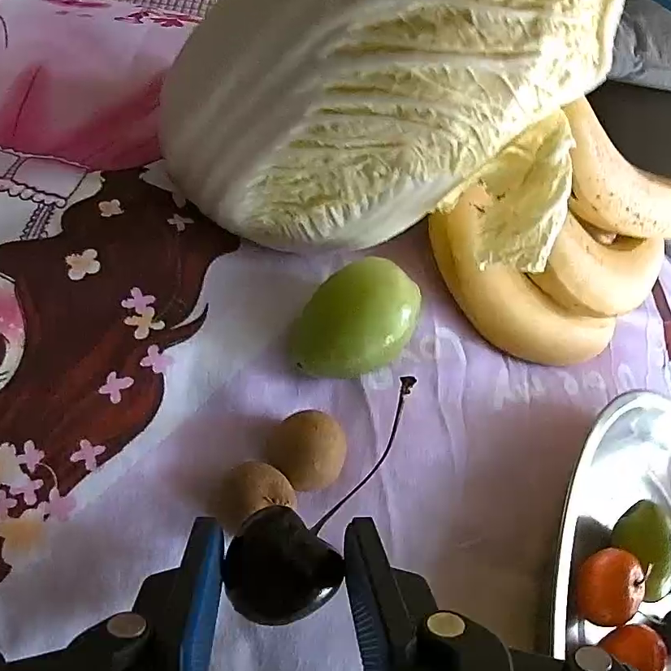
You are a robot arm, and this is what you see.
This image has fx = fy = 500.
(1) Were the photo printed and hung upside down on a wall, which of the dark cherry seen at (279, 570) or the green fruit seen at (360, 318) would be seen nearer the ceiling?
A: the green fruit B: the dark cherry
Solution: B
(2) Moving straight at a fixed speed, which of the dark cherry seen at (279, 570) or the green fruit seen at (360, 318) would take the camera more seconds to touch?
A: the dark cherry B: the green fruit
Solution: B
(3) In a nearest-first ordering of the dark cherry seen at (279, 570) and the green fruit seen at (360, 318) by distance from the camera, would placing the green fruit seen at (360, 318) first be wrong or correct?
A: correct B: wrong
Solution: B
